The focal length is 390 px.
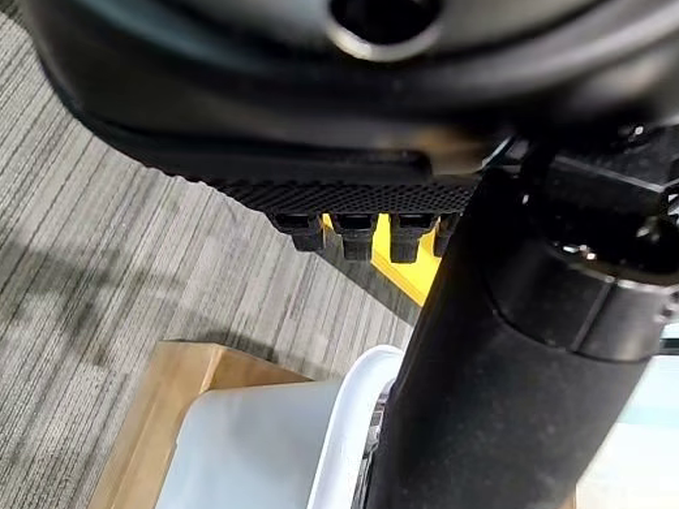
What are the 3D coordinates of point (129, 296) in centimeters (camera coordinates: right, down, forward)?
(-30.5, 6.3, 62.1)

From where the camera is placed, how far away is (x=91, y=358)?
57.9 centimetres

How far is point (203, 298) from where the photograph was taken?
27.37 inches

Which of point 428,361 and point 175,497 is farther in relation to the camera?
point 175,497

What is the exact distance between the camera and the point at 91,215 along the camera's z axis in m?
0.603

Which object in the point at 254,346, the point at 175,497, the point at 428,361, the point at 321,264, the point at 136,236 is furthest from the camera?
the point at 321,264

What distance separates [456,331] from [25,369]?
63.2 centimetres

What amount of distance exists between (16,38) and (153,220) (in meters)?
0.270

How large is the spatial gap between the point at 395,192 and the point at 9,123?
2.139ft

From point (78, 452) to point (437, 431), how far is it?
2.126ft

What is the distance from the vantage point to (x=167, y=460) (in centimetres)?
49.6

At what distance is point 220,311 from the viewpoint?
0.713 meters

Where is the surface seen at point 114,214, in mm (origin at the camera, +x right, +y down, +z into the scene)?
(-322, -56, 621)

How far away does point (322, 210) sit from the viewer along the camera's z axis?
9.9 cm

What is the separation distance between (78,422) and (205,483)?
0.248 meters

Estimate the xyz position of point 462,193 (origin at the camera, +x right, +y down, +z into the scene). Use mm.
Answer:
(25, -12, 79)

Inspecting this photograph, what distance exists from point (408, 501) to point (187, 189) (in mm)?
690

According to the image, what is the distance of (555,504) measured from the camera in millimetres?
69

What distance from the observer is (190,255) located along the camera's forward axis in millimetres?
690

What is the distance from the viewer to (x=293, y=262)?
2.731 ft

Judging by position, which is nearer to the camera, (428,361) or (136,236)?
(428,361)

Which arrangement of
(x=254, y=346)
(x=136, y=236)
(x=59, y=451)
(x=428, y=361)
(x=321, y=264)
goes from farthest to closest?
(x=321, y=264)
(x=254, y=346)
(x=136, y=236)
(x=59, y=451)
(x=428, y=361)

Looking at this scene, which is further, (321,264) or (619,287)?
(321,264)
